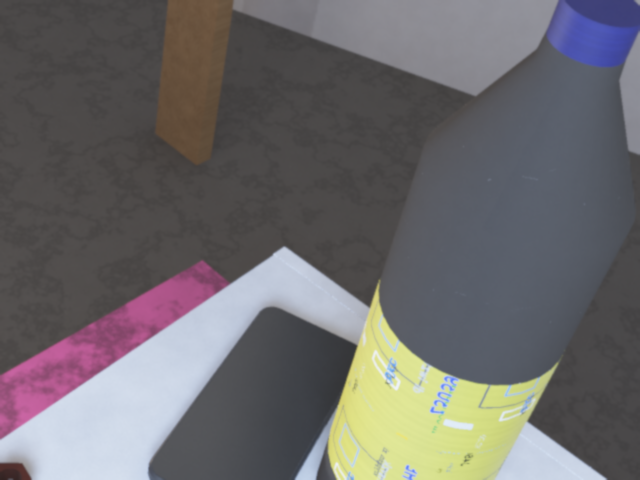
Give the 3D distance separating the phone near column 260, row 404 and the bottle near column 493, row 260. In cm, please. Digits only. 23.9
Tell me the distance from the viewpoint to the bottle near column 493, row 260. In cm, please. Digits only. 37.2
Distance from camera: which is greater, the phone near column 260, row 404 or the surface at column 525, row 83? phone near column 260, row 404
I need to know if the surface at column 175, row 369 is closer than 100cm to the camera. Yes
